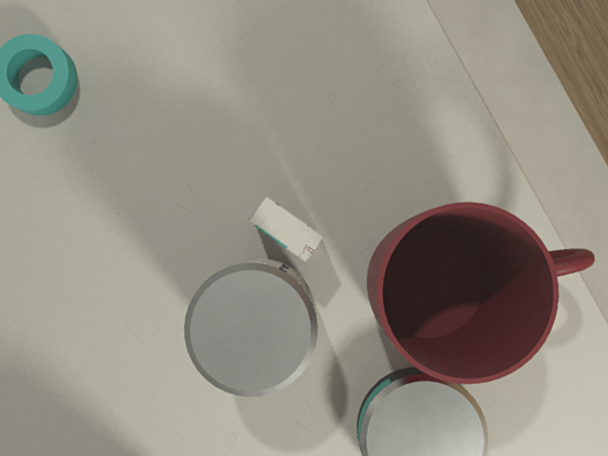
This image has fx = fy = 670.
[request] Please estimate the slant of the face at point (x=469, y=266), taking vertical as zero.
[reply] 90°.
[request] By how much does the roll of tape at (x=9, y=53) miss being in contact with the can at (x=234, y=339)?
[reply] 17cm.
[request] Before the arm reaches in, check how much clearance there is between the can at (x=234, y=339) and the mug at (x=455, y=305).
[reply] 3cm.
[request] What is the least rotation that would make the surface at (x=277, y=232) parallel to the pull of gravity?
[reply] 90°.
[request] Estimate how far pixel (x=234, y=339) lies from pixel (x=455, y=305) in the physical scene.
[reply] 18cm.
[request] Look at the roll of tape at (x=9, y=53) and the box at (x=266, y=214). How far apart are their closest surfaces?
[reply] 16cm.
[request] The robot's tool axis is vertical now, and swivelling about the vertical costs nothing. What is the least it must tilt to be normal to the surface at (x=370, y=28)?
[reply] 0°.
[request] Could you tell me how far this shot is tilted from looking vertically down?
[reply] 1°.
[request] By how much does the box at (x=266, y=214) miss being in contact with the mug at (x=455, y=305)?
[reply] 3cm.
